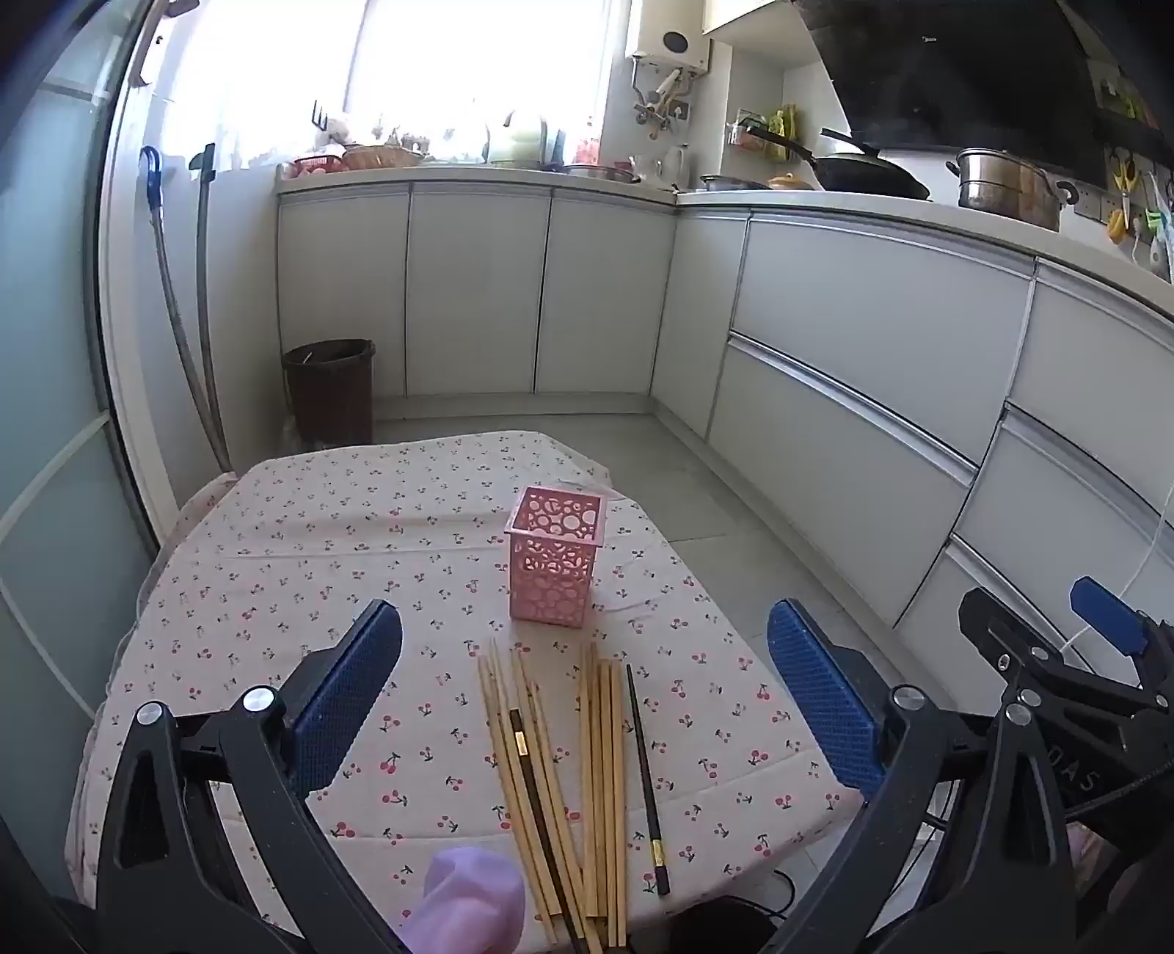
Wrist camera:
Q1. Say the black wok seen at (870, 173) is blown leftward. Does it drift toward the middle or the edge of the image?
A1. the middle

Q2. On which side should I place a label so it sits over the black wok seen at (870, 173), left or right?
A2. right

